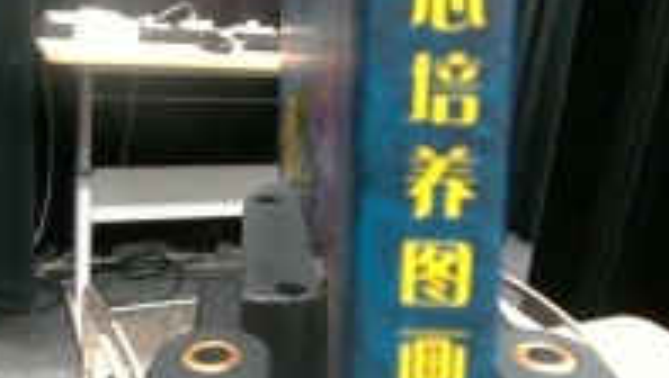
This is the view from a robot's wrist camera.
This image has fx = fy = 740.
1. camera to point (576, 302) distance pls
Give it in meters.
Close to 1.725 meters.
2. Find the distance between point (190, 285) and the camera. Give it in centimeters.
Point (190, 285) sits about 213.8 centimeters away.
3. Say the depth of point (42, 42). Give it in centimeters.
Roughly 141.0 centimeters.
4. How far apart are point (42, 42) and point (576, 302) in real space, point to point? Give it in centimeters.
That's roughly 129.2 centimeters.
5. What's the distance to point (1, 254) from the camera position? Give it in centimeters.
That's 163.8 centimeters.
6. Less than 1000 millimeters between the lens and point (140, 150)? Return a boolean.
False
